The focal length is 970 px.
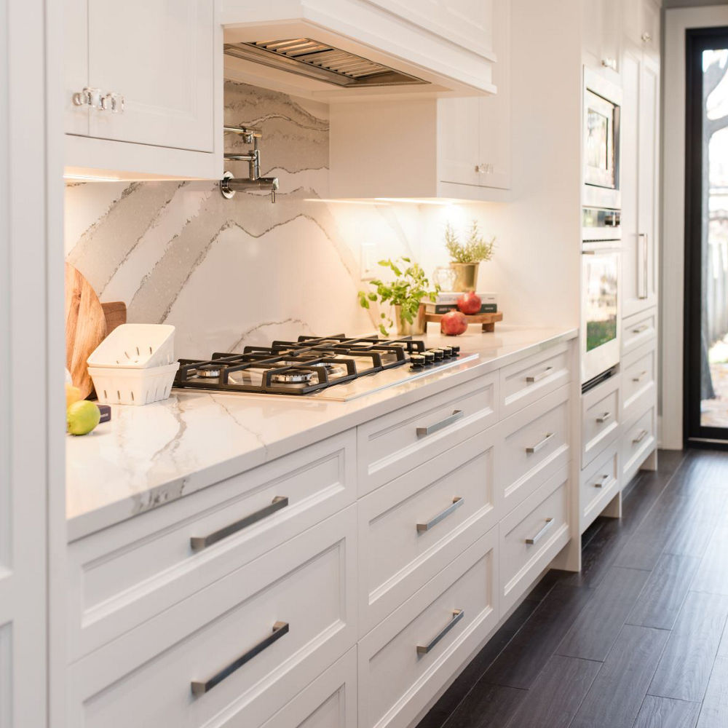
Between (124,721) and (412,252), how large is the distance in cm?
269

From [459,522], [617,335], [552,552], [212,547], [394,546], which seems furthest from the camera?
[617,335]

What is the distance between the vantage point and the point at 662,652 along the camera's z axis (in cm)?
280

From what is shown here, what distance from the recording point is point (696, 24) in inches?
209

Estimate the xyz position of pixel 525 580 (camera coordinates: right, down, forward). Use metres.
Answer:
(0.51, 0.68, 3.04)

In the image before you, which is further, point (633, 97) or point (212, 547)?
point (633, 97)

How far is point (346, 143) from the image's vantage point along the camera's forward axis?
10.3ft

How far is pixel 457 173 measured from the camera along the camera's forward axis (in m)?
3.19

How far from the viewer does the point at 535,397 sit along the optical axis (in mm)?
3082

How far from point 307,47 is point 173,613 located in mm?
1483

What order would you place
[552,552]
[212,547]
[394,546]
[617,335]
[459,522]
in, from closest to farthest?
[212,547] < [394,546] < [459,522] < [552,552] < [617,335]

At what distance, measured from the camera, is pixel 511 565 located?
114 inches

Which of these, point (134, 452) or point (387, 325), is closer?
point (134, 452)

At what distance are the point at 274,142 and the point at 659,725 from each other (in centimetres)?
186

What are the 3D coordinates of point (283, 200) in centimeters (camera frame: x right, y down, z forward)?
(-24, -48, 285)

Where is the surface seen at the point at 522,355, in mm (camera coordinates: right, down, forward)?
(472, -25, 2877)

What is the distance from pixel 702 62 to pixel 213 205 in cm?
395

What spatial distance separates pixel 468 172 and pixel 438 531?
1.43 m

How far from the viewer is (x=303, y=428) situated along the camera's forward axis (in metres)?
1.65

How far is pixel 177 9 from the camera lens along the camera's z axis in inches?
70.1

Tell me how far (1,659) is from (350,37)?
1.52 metres

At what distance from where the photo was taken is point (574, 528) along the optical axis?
140 inches

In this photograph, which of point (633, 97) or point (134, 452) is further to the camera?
point (633, 97)
